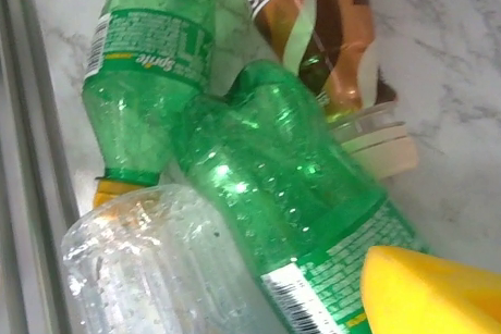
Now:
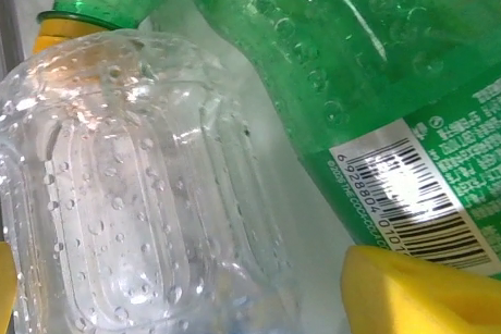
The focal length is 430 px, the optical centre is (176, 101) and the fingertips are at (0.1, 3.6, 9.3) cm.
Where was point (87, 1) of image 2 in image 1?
[127, 169]
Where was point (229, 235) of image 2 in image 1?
[201, 306]
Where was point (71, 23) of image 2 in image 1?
[117, 184]
